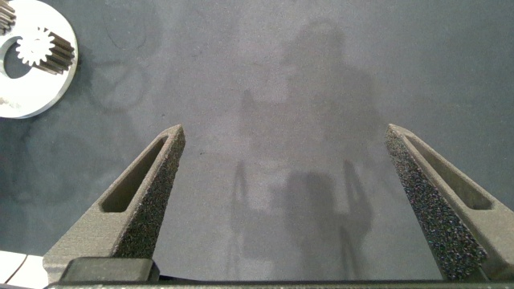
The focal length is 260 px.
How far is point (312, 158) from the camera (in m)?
0.250
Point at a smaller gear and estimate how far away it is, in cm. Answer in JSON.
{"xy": [45, 51], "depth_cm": 25.6}
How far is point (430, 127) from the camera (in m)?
0.240
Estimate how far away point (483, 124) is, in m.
0.234
